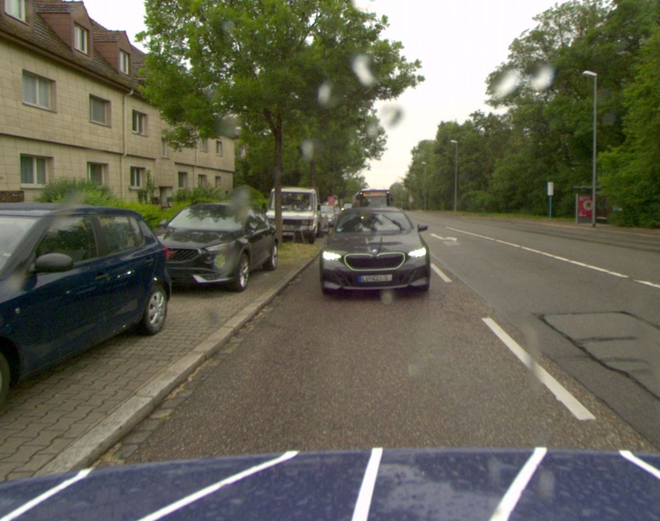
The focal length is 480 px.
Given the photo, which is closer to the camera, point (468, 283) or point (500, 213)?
point (468, 283)

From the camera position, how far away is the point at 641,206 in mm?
27662

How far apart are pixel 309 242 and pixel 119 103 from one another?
1029 cm

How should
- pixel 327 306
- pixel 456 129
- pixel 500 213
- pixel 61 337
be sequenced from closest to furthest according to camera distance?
pixel 61 337 → pixel 327 306 → pixel 500 213 → pixel 456 129

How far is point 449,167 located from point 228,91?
61.4 metres

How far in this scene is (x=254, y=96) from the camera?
11457mm

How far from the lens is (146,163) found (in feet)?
80.4

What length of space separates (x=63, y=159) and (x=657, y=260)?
64.0ft

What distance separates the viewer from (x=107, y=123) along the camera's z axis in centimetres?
2087

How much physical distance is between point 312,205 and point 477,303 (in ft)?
41.0

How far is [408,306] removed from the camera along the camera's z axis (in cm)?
793

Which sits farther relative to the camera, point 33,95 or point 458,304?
point 33,95

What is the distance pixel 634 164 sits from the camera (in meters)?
27.7

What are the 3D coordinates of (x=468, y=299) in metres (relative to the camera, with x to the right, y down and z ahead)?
(2.39, 0.65, 8.08)

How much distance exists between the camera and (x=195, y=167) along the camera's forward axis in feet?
103

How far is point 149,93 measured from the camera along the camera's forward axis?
1271 cm

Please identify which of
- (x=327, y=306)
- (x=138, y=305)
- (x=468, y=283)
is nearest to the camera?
(x=138, y=305)

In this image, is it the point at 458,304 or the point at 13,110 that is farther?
the point at 13,110

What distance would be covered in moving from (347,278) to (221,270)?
1991mm

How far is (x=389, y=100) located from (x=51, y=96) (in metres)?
11.8

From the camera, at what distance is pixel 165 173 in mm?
26526

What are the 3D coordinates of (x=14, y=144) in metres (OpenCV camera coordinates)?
(-9.53, -3.63, 15.63)

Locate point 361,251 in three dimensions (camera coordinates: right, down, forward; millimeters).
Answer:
(553, -156, 7646)
